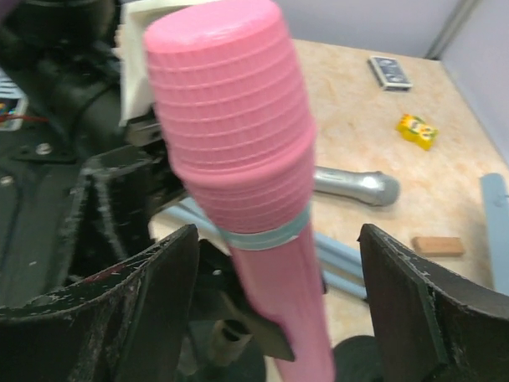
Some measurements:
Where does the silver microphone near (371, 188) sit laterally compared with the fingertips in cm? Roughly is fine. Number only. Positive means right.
12

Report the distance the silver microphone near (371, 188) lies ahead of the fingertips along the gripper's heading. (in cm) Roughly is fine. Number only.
24

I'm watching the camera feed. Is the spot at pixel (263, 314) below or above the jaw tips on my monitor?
below

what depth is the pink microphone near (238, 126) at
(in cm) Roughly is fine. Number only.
9

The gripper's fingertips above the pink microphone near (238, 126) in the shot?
no

